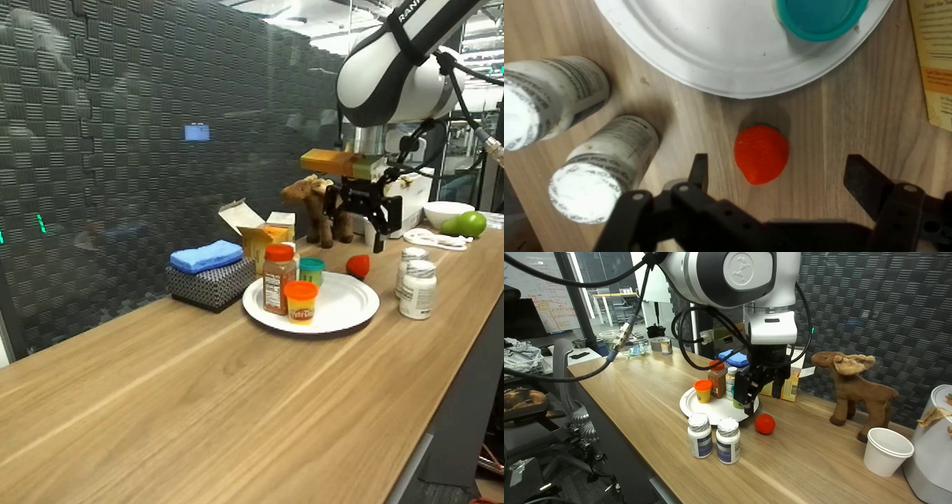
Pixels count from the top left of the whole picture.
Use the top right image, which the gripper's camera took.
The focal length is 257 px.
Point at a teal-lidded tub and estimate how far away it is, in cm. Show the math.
Position in the image: (820, 17)
Opposite edges: (780, 21), (858, 21)
Size in pixels = 858 - 780 = 78 px
Real size ≈ 4.3 cm
Depth = focal length * real size / size in pixels = 257 * 4.3 / 78 = 14.2 cm
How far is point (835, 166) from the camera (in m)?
0.239
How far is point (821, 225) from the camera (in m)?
0.094
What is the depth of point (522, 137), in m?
0.129
